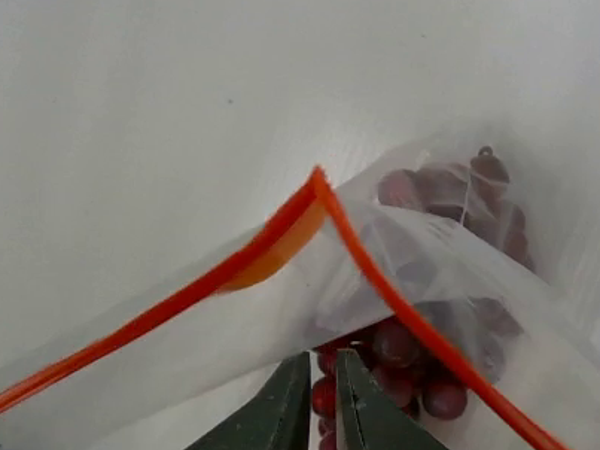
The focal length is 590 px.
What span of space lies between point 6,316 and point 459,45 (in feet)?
1.19

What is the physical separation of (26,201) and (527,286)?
336mm

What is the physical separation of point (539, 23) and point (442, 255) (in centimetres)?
11.2

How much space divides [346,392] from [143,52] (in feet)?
0.99

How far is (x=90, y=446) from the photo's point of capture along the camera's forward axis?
1.309 feet

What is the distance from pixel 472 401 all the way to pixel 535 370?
0.03 metres

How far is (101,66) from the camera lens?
380mm

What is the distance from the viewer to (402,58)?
290mm

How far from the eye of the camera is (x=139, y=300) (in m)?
0.37

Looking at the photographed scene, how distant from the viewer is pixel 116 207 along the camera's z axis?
0.38 m

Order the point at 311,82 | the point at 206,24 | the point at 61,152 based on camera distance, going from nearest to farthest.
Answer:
the point at 311,82
the point at 206,24
the point at 61,152

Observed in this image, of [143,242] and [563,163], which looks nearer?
[563,163]

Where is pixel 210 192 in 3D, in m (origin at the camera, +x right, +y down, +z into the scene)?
(-0.051, -0.018, 0.345)

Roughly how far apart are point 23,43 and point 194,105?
0.15 m

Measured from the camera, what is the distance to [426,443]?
0.275 feet

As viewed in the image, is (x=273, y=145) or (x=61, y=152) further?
(x=61, y=152)

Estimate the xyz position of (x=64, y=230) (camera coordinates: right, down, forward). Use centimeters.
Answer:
(-15.7, 0.4, 40.1)

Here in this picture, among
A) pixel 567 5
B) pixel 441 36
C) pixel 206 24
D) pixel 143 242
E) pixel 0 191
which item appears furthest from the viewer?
pixel 0 191

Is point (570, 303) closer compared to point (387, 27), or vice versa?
point (570, 303)

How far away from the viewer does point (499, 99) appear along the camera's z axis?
10.59 inches

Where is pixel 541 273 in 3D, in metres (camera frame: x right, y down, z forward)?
(0.111, 0.022, 0.261)

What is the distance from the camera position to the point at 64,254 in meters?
0.40

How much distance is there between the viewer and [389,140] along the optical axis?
0.965 feet
